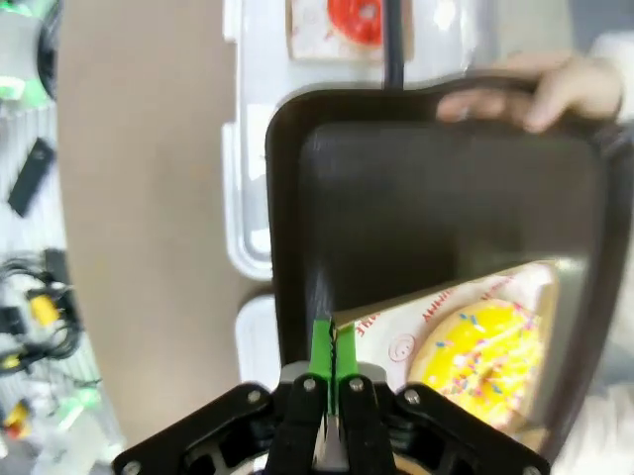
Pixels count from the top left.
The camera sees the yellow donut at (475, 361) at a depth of 6.4 inches.
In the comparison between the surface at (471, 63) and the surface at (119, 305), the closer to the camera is the surface at (471, 63).
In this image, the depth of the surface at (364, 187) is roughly 8.6 inches.
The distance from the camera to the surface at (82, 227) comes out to 16.2 inches.
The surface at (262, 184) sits 16.4 inches from the camera.
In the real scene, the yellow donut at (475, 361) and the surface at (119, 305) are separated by 18.0 inches, point to point.
